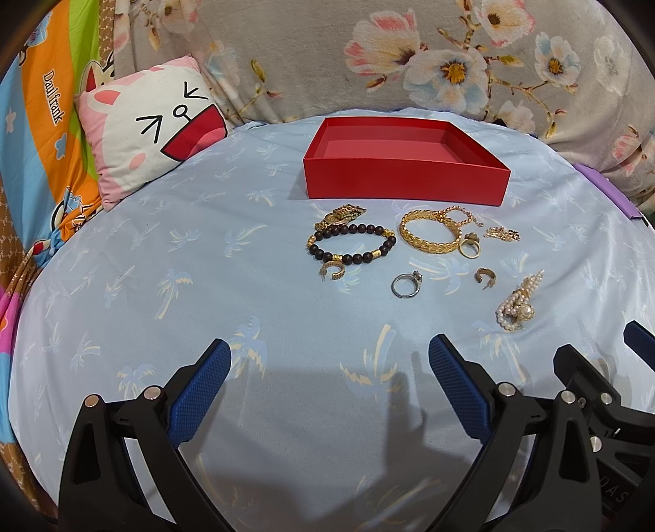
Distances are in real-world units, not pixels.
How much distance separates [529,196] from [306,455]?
40.4 centimetres

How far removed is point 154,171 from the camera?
41.0cm

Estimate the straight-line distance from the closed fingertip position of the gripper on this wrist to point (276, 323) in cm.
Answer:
4.7

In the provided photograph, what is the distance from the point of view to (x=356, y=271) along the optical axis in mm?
193

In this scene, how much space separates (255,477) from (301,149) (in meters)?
0.445

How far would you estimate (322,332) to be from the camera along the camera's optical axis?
0.155 meters

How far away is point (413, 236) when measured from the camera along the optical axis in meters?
0.206

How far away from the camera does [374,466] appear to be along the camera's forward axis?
0.307ft

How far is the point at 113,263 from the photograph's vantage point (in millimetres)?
226

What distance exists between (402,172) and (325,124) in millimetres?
239

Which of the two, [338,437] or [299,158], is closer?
[338,437]

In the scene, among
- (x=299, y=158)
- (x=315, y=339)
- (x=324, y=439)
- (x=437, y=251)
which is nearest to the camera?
(x=324, y=439)

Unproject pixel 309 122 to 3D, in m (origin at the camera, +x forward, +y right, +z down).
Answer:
(0.515, -0.043, -0.330)

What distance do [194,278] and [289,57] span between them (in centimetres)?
55.8

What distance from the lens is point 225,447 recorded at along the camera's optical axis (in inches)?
4.04

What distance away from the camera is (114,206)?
0.375 metres

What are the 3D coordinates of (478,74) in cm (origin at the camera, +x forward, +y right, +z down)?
(39.1, 36.3, -46.1)

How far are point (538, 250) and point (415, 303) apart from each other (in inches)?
6.45

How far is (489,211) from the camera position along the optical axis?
9.68 inches

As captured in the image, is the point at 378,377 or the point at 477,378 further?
the point at 378,377

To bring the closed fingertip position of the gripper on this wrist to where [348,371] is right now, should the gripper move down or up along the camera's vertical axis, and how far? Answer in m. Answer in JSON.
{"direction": "down", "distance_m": 0.026}

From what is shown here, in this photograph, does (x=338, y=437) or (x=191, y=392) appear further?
(x=338, y=437)

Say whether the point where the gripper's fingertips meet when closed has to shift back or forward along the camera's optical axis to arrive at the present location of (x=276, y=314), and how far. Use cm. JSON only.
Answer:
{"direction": "forward", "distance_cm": 3.7}

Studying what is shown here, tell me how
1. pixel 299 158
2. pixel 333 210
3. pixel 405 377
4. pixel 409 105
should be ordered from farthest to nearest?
1. pixel 409 105
2. pixel 299 158
3. pixel 333 210
4. pixel 405 377

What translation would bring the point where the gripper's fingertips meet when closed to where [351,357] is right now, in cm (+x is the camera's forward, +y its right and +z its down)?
(1.1, 1.4, 1.9)

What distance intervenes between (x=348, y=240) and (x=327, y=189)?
0.080m

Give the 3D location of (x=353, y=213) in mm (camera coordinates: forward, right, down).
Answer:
(242, 25, -51)
